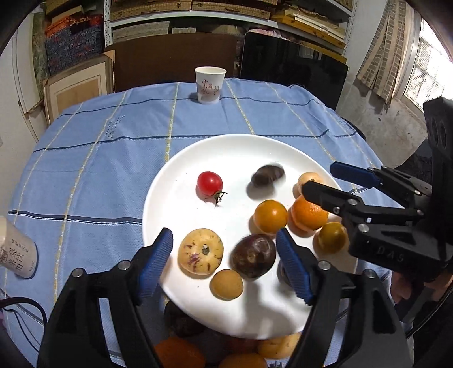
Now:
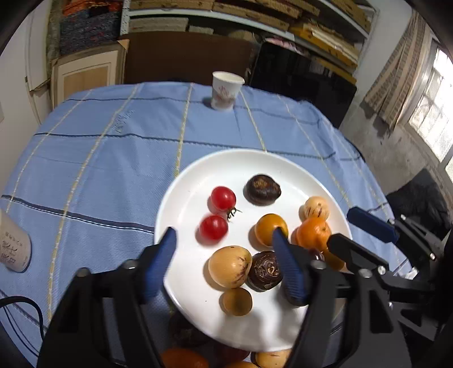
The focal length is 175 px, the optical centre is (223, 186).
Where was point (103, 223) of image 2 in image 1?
[100, 221]
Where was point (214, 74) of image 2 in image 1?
[196, 69]
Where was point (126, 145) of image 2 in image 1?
[118, 148]
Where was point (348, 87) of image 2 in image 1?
[339, 67]
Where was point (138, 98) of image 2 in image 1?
[127, 104]
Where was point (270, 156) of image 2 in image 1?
[257, 138]
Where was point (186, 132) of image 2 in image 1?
[174, 128]
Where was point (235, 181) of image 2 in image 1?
[221, 166]
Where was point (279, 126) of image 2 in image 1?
[268, 111]
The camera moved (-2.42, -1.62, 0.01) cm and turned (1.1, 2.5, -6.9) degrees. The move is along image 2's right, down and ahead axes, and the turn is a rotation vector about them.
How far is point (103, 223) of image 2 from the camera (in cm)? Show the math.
Match in image 1: (100, 221)
Lens distortion: too large to triangulate
Estimated depth ≈ 16.8 cm
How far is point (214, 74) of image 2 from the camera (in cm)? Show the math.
Match in image 1: (196, 69)
Lens distortion: too large to triangulate
Estimated depth ≈ 33.2 cm
